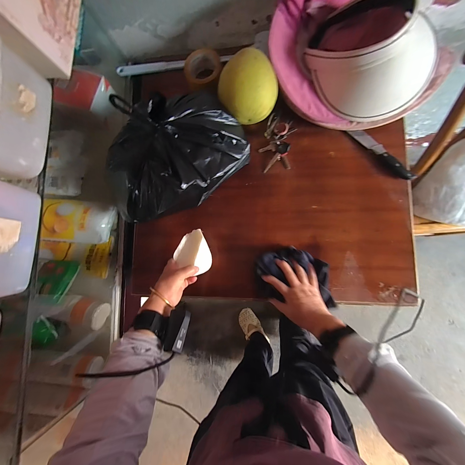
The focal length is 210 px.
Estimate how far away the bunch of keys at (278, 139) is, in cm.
52.6
